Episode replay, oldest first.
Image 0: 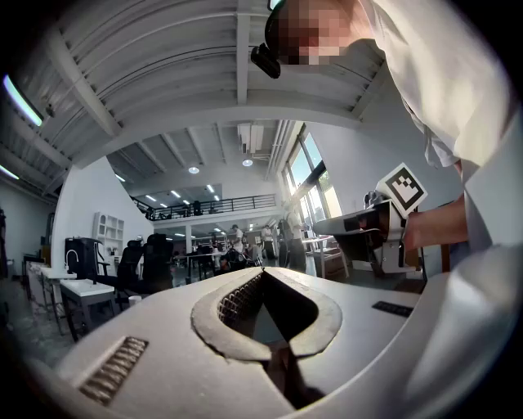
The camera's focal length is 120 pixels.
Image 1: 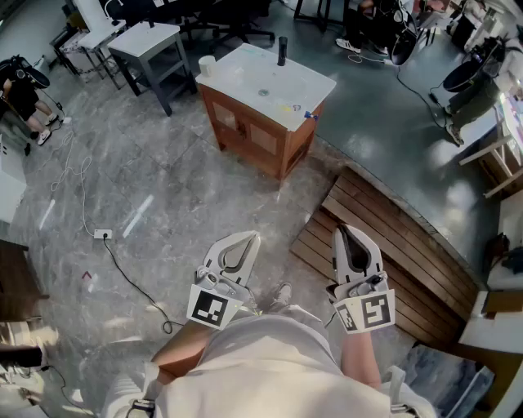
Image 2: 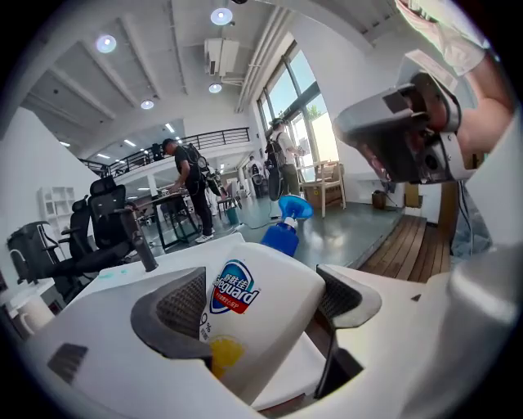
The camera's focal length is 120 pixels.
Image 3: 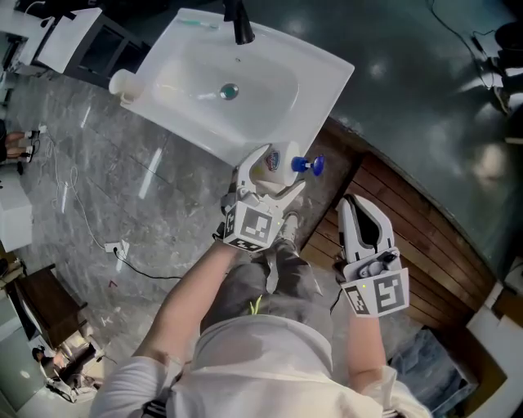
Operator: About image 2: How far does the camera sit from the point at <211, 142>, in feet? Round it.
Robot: 19
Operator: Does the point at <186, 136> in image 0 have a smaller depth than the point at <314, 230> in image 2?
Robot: no
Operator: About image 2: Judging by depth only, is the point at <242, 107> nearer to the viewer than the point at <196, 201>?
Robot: no
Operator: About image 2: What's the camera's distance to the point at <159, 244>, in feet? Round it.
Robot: 6
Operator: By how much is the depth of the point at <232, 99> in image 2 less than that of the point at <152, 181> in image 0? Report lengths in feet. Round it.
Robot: 4
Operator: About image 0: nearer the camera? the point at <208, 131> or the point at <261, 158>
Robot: point at <208, 131>
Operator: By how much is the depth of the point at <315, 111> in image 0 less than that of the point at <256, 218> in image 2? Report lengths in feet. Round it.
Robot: 3
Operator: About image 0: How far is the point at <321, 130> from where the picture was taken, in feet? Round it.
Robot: 9
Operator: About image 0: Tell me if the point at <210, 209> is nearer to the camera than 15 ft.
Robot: no
